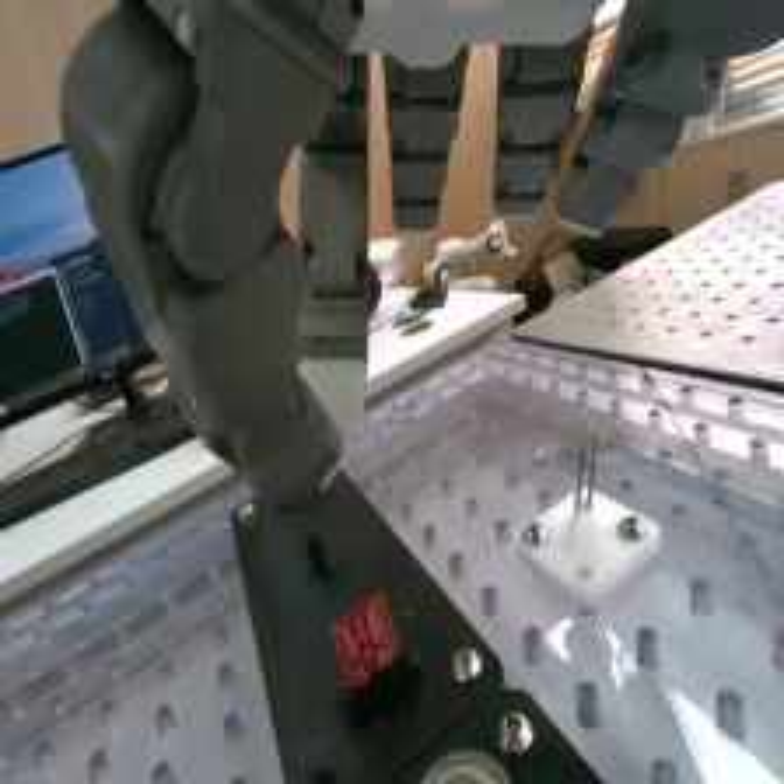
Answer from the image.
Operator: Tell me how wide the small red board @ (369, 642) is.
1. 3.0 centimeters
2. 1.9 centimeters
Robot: 2
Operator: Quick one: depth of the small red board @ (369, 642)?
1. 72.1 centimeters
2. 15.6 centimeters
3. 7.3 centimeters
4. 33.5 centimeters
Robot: 2
